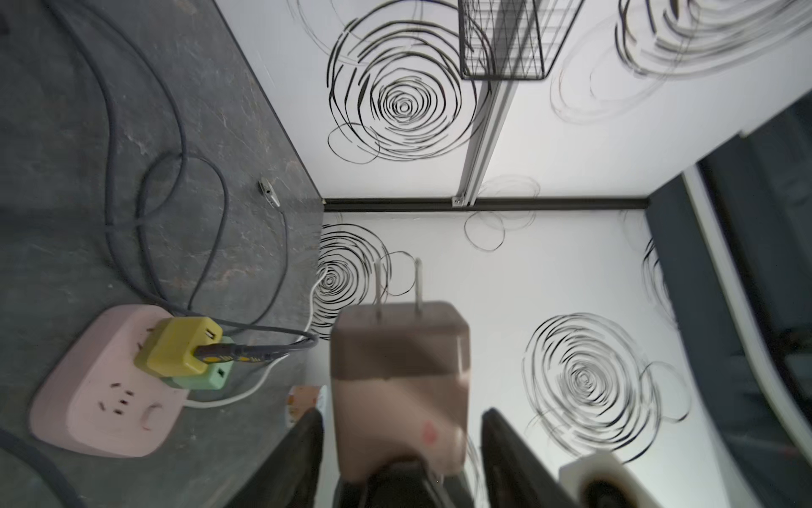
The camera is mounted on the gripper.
The planar move that aligns the end effector with the charger adapter @ x=400, y=352 is 0.0 inches left and 1.2 inches up.
In this image, the free socket sits on the gripper's left.
Along the tool axis, the free socket sits beyond the tool tip by 3.2 inches.
Along where the gripper points, the separation between its tips and the green adapter @ x=206, y=377 is 4.3 inches.
The sideways correction needed to align the end effector with the green adapter @ x=206, y=377 is 6.6 inches left.
The gap between the jaw tips and the yellow adapter @ x=180, y=348 is about 8.5 inches.
